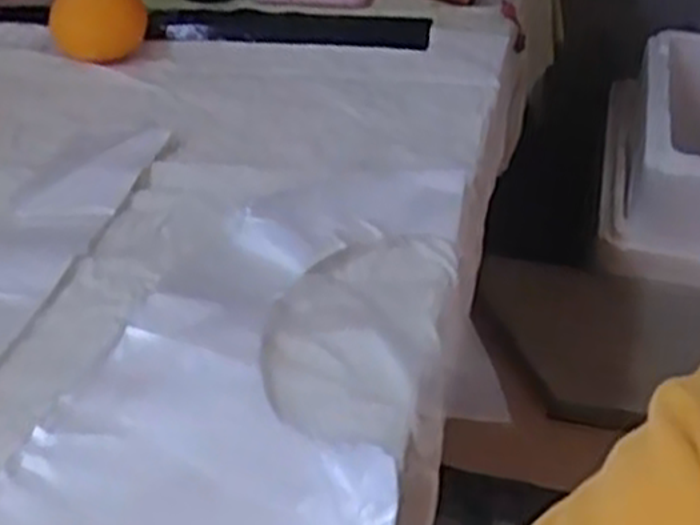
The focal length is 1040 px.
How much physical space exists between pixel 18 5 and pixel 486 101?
410mm

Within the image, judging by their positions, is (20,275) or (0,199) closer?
(20,275)

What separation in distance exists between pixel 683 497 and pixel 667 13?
92.1cm

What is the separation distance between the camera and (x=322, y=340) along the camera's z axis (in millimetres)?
585

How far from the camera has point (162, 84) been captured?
814 millimetres

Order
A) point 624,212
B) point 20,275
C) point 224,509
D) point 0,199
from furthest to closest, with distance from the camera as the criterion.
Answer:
point 624,212
point 0,199
point 20,275
point 224,509

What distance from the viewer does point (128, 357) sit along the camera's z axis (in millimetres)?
572

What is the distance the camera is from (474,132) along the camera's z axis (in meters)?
0.765

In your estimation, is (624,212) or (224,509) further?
(624,212)

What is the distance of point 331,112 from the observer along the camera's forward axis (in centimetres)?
75.0

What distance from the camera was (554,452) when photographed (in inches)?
32.63

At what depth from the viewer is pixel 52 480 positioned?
1.713ft

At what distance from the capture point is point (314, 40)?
84.1 cm

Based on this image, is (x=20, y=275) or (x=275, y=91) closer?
(x=20, y=275)

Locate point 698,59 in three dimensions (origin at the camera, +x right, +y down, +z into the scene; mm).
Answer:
(371, -216, 1072)

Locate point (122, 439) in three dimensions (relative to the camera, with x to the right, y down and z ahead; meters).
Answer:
(-0.113, 0.087, 0.542)

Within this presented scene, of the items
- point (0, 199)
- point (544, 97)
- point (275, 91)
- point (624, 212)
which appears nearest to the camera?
point (0, 199)

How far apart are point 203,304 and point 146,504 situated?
0.128 metres

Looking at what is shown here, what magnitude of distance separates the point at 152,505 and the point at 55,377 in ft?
0.381

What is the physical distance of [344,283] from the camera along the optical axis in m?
0.610

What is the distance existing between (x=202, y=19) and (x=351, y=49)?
0.153 metres

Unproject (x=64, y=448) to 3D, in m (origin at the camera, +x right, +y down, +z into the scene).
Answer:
(-0.139, 0.090, 0.534)

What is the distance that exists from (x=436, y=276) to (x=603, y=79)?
63.1 centimetres
